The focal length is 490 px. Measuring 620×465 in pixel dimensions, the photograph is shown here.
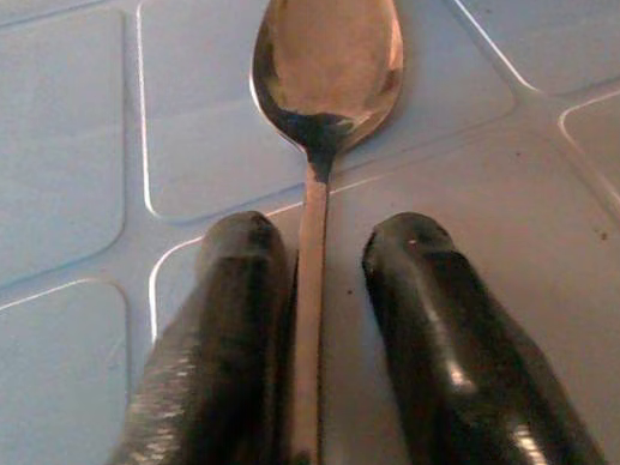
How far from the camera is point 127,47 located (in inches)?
5.70

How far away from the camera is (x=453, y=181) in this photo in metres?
0.117

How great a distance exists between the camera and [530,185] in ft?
0.386

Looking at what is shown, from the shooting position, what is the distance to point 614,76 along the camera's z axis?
13.3 cm

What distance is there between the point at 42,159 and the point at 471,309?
0.114 metres

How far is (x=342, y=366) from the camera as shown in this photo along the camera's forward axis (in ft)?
0.303

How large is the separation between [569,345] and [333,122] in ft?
0.235

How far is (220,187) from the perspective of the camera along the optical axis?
118mm

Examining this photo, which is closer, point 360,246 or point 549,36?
point 360,246

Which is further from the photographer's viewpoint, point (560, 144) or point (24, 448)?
point (560, 144)

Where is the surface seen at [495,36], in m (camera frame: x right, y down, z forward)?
(0.055, -0.058, 0.141)

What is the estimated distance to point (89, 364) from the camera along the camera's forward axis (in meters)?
0.099

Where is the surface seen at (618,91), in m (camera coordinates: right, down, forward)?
(0.083, -0.038, 0.130)

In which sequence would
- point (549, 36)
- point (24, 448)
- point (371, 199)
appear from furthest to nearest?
point (549, 36)
point (371, 199)
point (24, 448)

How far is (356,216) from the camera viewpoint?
4.48 inches

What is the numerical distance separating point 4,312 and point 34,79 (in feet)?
0.243

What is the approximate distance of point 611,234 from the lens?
11.1 cm

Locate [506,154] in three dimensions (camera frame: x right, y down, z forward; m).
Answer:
(0.049, -0.020, 0.122)

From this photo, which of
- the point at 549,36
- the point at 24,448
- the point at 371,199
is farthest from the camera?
the point at 549,36

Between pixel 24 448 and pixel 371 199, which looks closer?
pixel 24 448

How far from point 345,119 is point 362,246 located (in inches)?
1.35

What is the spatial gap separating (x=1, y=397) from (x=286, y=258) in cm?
6.3

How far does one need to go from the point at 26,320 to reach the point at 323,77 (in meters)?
0.090
